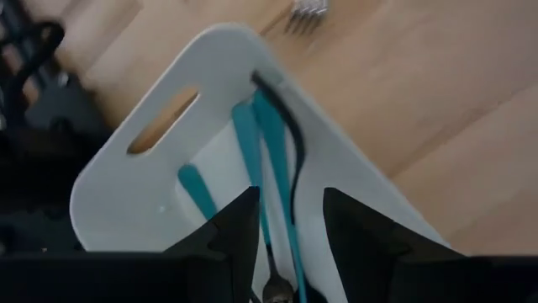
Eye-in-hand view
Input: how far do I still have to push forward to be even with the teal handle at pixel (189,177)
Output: about 0.096 metres
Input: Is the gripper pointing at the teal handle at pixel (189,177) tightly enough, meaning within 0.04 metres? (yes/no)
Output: no
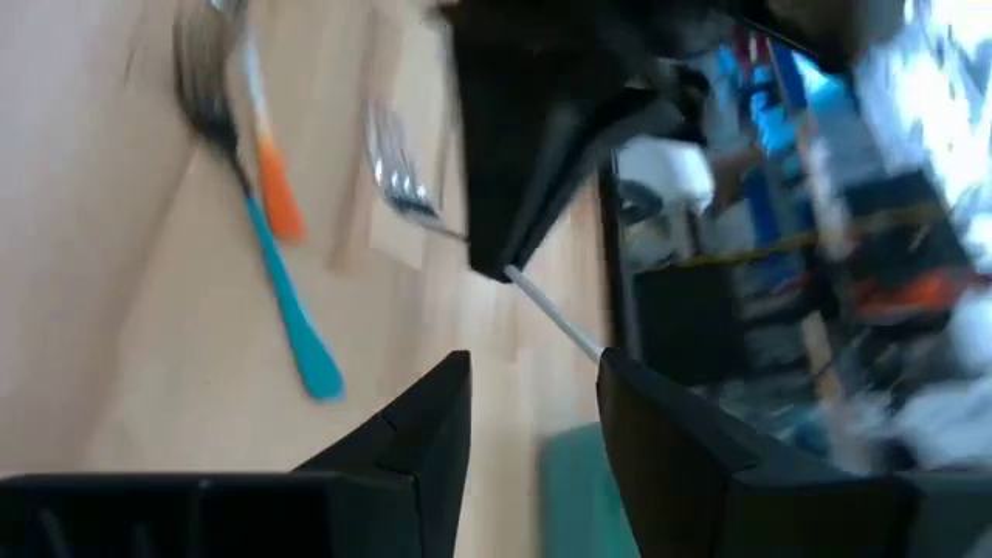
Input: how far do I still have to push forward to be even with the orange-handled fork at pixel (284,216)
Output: about 0.137 metres
